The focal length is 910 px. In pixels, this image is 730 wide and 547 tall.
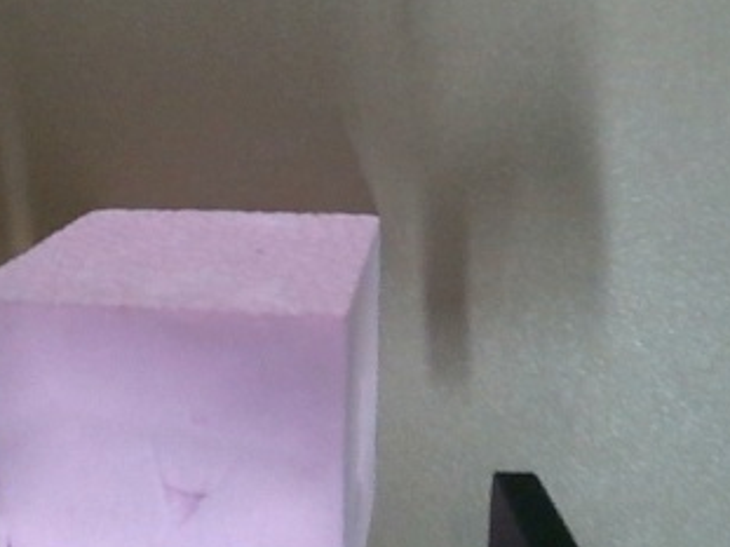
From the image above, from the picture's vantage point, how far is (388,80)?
0.173 meters

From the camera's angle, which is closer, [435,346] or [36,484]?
[36,484]

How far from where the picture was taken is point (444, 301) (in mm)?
186

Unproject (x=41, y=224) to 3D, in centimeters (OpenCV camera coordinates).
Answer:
(-6.9, -1.0, 18.8)

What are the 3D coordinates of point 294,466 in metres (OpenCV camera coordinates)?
(-0.010, 0.027, 0.132)

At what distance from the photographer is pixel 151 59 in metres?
0.175

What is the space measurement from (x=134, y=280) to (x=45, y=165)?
6.1cm

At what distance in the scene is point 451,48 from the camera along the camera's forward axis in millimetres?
170

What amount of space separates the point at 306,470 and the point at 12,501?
44 mm

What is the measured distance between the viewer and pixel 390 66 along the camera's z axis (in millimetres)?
172

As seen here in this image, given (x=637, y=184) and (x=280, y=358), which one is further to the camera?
(x=637, y=184)

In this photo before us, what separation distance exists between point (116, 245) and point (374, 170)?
0.172 ft

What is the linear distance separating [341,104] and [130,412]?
0.246 feet

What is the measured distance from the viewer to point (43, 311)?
126 millimetres

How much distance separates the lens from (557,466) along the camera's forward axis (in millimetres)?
194

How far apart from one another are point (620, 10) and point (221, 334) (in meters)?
0.095

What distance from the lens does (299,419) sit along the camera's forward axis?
13.0 cm

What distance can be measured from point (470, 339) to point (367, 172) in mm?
40

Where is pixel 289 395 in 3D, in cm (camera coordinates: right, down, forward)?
(-1.1, 1.7, 12.9)

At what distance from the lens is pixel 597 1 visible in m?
0.165
